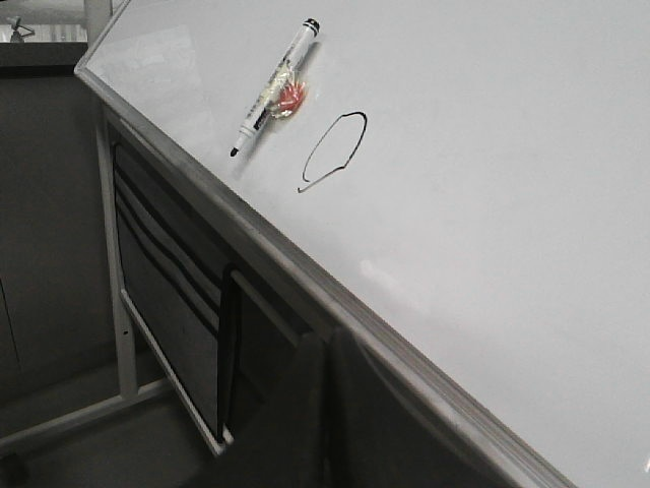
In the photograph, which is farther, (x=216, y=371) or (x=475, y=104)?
(x=216, y=371)

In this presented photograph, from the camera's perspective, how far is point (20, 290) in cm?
111.3

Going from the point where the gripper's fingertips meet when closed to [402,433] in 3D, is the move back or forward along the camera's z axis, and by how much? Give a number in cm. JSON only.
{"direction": "back", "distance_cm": 4.4}

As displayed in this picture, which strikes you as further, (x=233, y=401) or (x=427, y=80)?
(x=233, y=401)

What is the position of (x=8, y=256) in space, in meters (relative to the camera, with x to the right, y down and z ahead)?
(-0.674, 0.049, 1.056)

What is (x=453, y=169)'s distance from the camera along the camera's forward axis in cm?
32.0

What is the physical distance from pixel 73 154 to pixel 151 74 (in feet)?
1.647

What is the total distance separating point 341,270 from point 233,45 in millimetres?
320

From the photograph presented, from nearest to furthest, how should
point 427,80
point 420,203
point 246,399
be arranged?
point 420,203
point 427,80
point 246,399

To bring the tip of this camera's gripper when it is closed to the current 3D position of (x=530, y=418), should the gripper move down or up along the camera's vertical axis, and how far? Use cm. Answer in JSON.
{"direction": "down", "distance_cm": 5.8}

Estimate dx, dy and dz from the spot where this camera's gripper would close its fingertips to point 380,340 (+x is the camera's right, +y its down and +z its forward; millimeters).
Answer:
(30, 33, 184)

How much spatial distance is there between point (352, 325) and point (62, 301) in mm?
1094

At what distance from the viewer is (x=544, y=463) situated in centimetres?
23.5

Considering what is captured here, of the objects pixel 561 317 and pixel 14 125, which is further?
pixel 14 125

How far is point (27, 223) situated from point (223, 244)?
0.724 m

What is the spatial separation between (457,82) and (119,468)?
47.14 inches

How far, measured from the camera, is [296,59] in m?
0.428

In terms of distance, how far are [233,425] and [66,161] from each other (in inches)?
26.34

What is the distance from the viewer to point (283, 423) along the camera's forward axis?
76mm

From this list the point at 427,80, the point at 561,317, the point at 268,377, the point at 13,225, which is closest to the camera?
the point at 561,317

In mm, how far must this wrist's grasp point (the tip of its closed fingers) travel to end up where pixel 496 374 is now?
172

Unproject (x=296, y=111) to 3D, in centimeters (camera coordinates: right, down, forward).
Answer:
(-2.9, -10.6, 43.4)

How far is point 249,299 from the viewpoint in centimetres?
55.3

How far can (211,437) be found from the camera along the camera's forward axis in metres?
0.732

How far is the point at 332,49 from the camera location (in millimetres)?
436

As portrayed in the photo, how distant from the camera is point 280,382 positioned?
3.53 inches

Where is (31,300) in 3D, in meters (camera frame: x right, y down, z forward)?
(-0.675, 0.152, 1.141)
